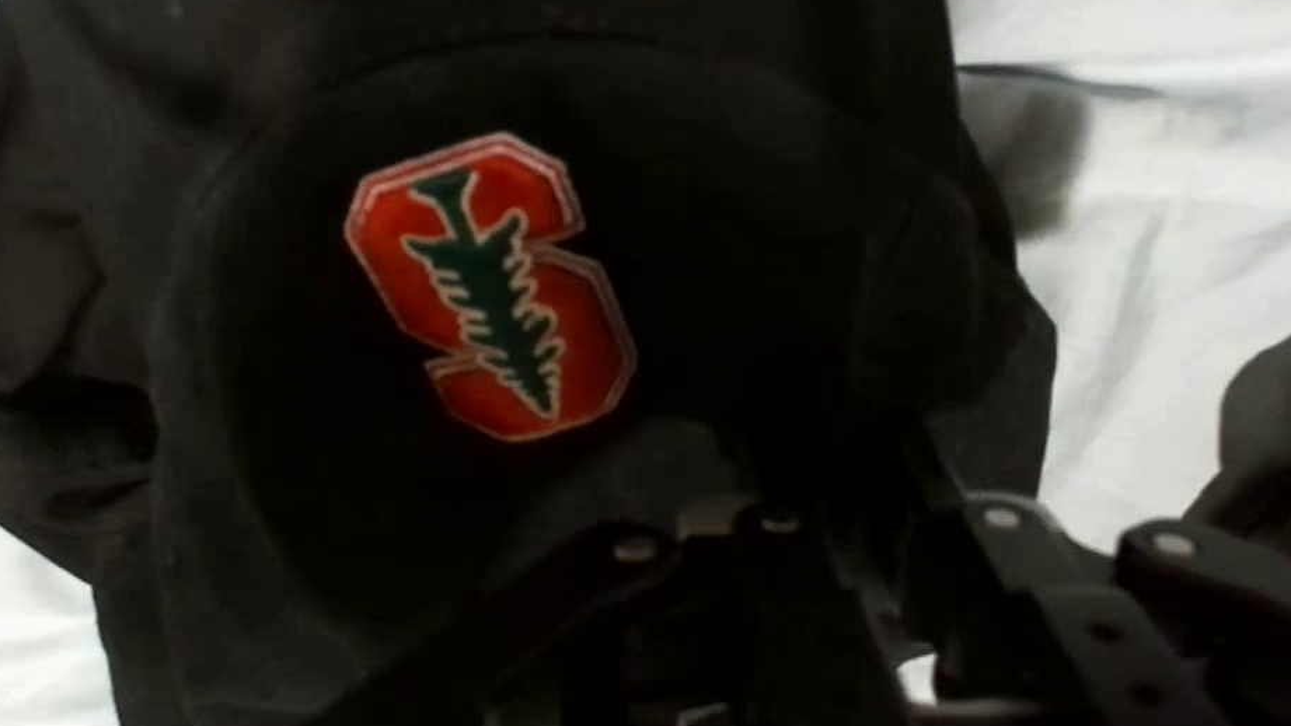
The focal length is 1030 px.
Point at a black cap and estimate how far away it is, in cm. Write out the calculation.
Position in the image: (488, 295)
Edge pixels: (160, 460), (962, 193)
Size in the image = √((962 - 160)² + (460 - 193)²) = 845 px
Physical size ≈ 12.7 cm
Distance from the camera = focal length · physical size / size in the image = 1030 · 12.7 / 845 = 15.5 cm
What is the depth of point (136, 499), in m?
0.196
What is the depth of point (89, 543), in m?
0.200
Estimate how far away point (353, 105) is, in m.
0.141
